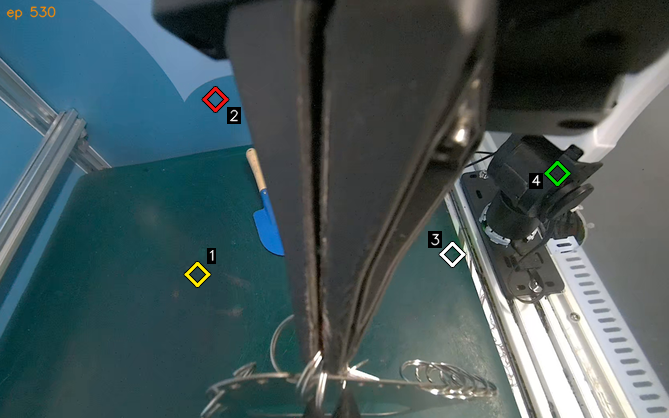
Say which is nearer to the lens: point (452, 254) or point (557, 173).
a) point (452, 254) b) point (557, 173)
b) point (557, 173)
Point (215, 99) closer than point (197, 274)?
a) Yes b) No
b) No
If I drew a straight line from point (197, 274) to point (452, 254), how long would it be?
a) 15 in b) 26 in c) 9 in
a) 15 in
